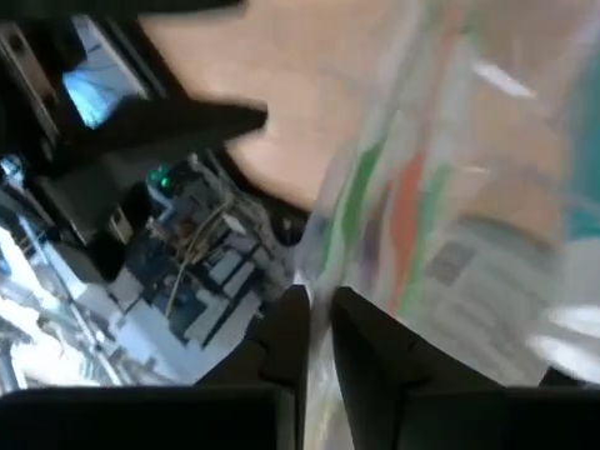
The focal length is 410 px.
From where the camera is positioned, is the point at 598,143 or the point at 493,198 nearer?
the point at 598,143

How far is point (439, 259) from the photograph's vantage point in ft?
0.87

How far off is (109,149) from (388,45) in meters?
0.14

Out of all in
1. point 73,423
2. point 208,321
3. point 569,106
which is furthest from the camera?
point 208,321

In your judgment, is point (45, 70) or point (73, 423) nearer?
point (73, 423)

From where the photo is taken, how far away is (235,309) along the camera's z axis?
4.77 m

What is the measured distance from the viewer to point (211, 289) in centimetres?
460.1

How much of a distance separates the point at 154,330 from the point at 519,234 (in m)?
4.54

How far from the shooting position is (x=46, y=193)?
0.494 ft

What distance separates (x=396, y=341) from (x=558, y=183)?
185 mm

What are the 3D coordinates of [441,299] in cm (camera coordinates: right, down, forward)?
(8.5, 4.5, 24.7)

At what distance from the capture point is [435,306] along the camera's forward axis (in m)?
0.25

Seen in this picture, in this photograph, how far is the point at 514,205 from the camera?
0.800ft

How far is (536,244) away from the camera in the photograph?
249mm

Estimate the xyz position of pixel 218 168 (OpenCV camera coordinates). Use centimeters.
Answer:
(-11.2, -7.7, 54.6)

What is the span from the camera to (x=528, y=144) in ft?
0.69

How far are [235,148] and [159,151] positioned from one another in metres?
0.35

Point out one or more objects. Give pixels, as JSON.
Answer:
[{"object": "clear-wrapped toothbrush", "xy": [390, 199]}]
